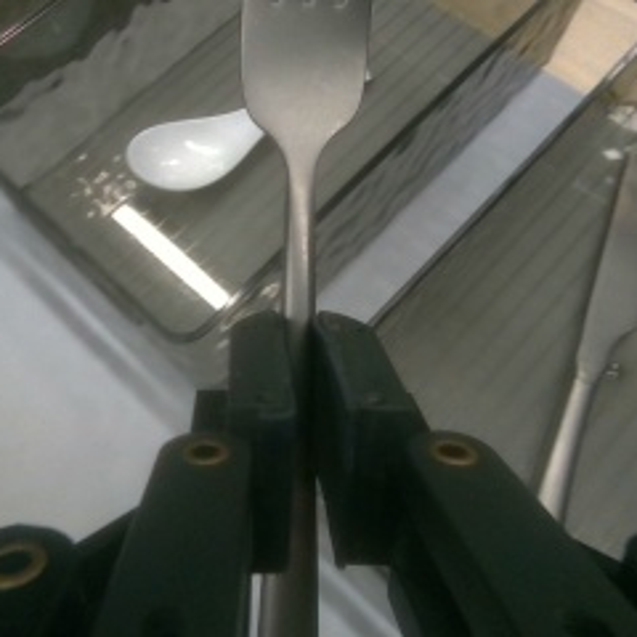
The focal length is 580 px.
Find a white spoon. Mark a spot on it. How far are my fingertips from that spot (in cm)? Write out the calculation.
Where the fingertips would meet: pixel (291, 352), depth: about 11.2 cm
White spoon: pixel (181, 152), depth: about 27.7 cm
Ahead = object depth - fingertip depth = 27.7 - 11.2 = 16.5 cm
Right of the fingertips: about -4.0 cm
Down from the fingertips: about -8.6 cm
Distance = sqrt(ahead^2 + right^2 + down^2) = sqrt(16.5^2 + (-4.0)^2 + (-8.6)^2) = 19.0 cm
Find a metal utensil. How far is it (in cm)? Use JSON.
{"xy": [619, 280], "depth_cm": 25.3}
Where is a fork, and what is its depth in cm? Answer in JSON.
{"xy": [303, 33], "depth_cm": 9.5}
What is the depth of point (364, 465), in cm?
7.2
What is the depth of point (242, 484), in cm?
6.1
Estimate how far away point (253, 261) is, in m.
0.273
